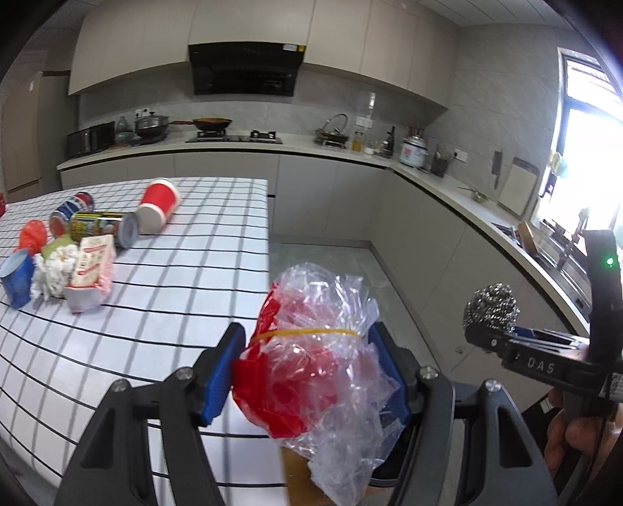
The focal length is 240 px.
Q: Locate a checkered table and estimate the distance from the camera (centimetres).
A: 155,311, 20.6cm
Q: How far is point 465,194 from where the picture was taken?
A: 133.5cm
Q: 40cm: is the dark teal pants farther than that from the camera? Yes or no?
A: not in the image
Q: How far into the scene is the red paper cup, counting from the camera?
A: 30.3cm
